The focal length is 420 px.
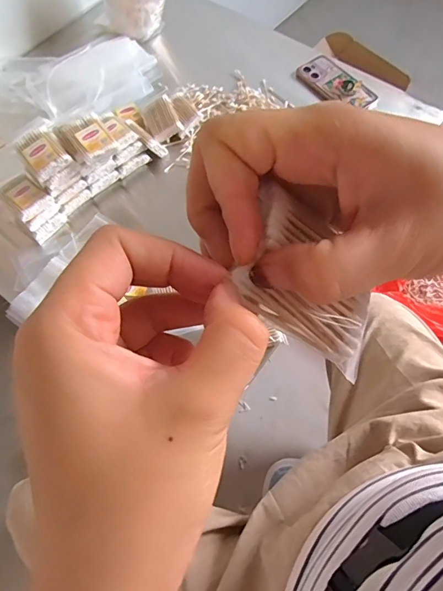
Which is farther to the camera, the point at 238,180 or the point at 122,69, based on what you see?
the point at 122,69

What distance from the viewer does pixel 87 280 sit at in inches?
5.35

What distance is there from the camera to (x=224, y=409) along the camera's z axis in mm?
131

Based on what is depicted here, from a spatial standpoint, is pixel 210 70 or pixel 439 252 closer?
pixel 439 252

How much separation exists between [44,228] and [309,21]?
1.593 m

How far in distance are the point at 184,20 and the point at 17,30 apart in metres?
0.352

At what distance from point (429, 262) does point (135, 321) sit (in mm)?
114

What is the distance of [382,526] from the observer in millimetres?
305

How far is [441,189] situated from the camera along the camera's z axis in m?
0.139

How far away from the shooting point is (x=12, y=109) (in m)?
0.784

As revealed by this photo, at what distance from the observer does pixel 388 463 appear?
15.90 inches

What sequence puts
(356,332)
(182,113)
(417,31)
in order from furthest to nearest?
(417,31) > (182,113) > (356,332)

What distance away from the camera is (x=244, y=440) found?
0.977 meters

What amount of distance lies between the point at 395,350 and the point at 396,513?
0.993 ft

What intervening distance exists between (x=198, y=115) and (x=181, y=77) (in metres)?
0.305

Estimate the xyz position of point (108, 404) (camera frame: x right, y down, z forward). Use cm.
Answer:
(-3.3, 3.2, 12.3)

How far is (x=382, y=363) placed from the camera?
22.56 inches

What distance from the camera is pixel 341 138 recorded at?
139 millimetres

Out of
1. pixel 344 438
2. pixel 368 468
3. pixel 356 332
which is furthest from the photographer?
pixel 344 438

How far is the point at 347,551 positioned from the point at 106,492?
263 millimetres

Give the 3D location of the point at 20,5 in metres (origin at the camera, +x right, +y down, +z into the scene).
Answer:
(-0.397, -0.574, 0.824)

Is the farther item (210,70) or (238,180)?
(210,70)

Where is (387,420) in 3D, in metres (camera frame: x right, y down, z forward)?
(0.189, 0.142, 0.475)
